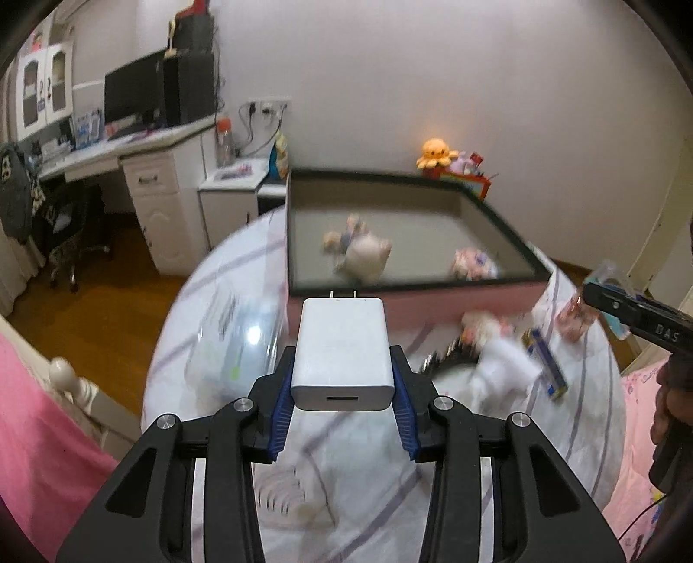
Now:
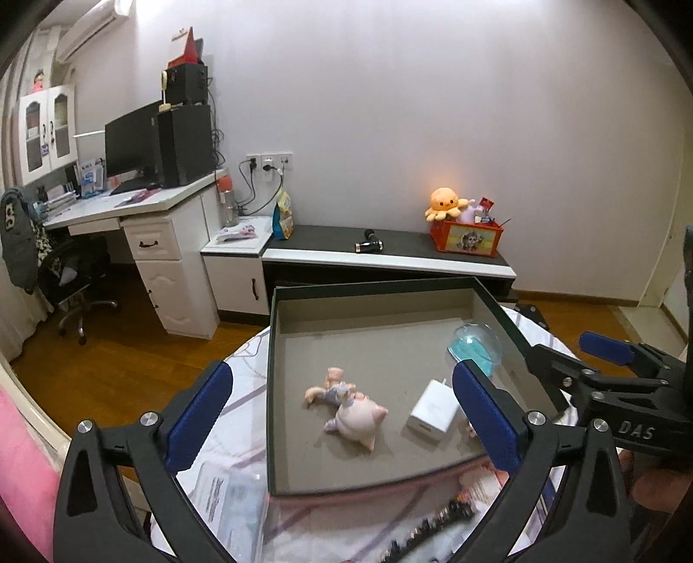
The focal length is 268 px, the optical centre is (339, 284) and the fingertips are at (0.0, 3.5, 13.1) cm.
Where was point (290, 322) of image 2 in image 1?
[301, 201]
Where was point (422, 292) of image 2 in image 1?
[417, 188]
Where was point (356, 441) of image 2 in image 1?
[363, 276]
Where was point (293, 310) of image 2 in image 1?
[303, 192]
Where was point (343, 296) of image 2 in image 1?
[349, 180]
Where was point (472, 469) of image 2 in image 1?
[472, 309]
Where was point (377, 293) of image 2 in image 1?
[378, 182]
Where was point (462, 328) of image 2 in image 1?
[452, 220]
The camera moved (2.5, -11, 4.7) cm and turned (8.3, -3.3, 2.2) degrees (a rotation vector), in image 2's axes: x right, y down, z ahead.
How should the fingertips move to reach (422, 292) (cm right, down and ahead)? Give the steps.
Match in image 1: (417, 188)
Lens distortion: too large to triangulate
Depth by eye ≈ 34.8 cm
Right of the camera ≈ 11.0 cm
Down from the camera ≈ 1.0 cm
Offset = (right, down, depth) - fingertips = (11.0, 1.0, 34.8) - (0.0, 3.5, 13.1) = (11.0, -2.5, 21.7) cm
Between the fingers? no
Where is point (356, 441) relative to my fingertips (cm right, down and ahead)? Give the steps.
Match in image 1: (363, 276)
Lens distortion: too large to triangulate
Depth by eye ≈ 20.9 cm
Right of the camera ≈ 1.5 cm
Down from the camera ≈ 13.9 cm
Offset = (right, down, depth) - fingertips = (1.5, 13.9, 20.9) - (0.0, 3.5, 13.1) = (1.5, 10.4, 7.8) cm
Between the fingers? no
